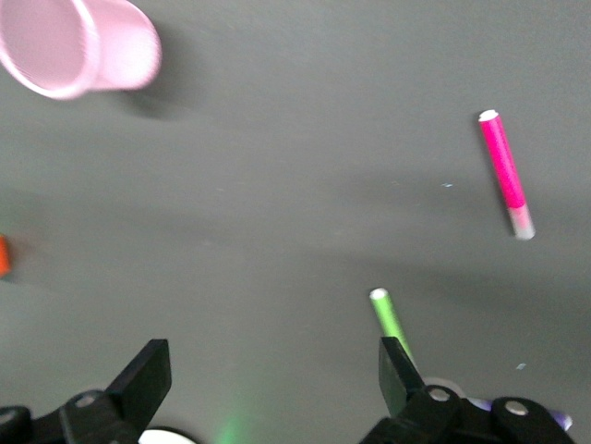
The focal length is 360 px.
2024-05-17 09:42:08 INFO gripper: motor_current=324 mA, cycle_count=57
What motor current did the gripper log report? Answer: The log reported a gripper motor current of 324 mA.
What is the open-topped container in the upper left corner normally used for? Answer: It is normally used for holding drinks or small items such as pens.
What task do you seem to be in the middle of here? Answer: Tidying up markers
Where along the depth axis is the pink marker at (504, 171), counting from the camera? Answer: 33.4 centimeters
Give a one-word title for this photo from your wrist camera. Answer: Tabletop
